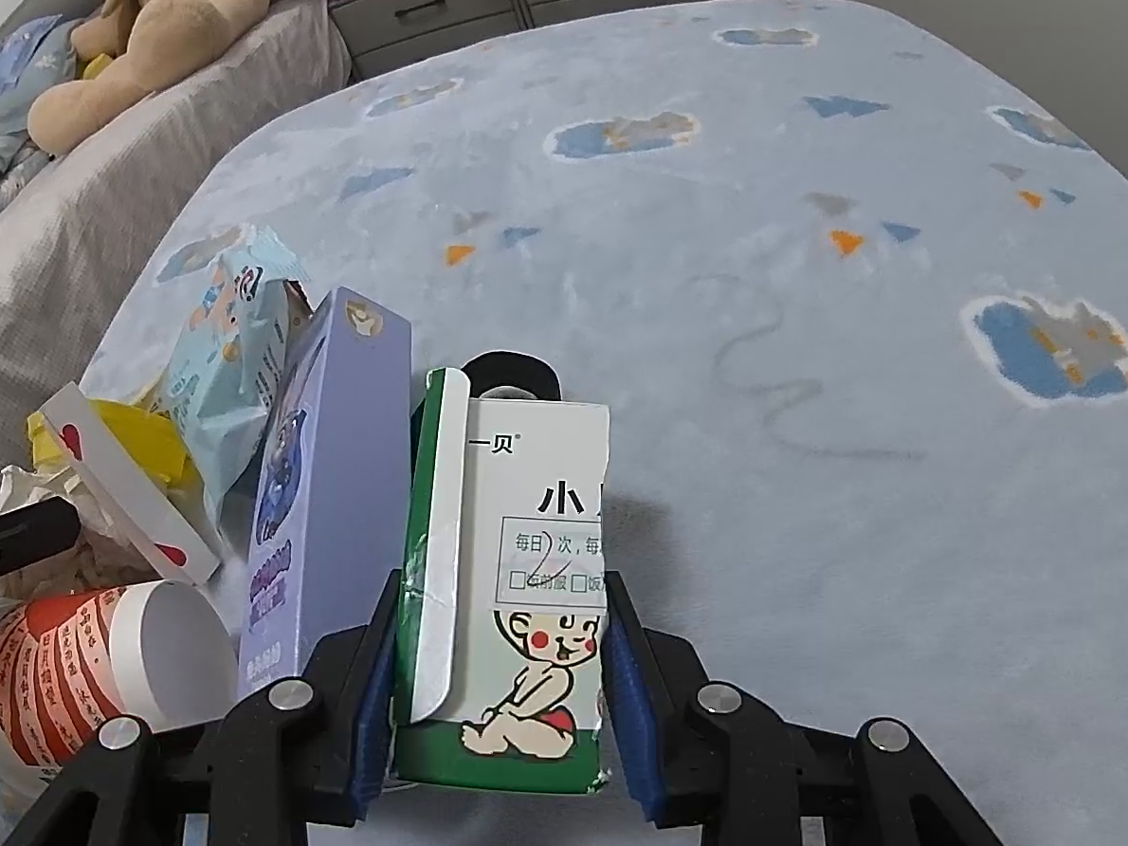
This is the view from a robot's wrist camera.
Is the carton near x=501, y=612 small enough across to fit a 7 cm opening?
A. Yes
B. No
A
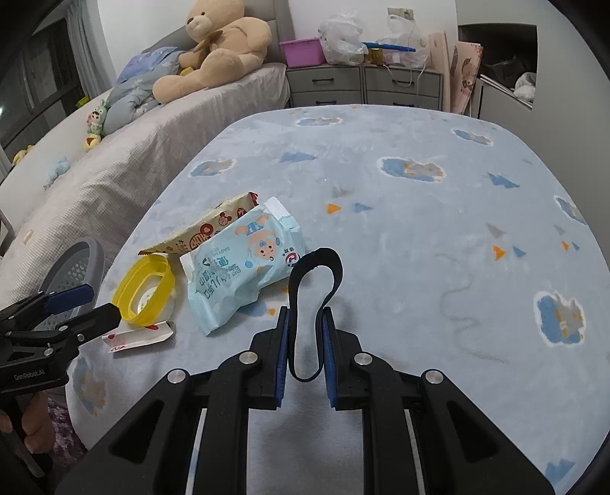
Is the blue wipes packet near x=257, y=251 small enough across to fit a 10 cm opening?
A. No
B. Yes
B
